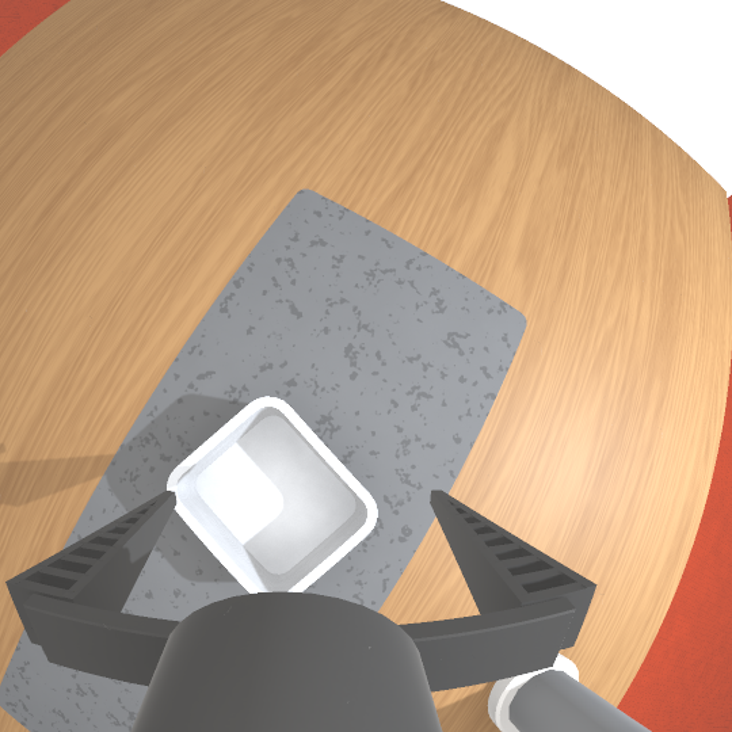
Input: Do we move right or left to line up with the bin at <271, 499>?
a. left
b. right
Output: a. left
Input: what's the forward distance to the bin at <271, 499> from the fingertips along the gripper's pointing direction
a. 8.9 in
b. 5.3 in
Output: b. 5.3 in
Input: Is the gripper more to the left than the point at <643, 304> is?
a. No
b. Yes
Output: b. Yes
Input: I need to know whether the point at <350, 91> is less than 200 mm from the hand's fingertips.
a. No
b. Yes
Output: a. No
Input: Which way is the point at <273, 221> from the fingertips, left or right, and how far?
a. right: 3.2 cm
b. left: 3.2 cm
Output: b. left: 3.2 cm
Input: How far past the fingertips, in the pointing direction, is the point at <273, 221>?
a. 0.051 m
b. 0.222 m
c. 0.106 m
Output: b. 0.222 m
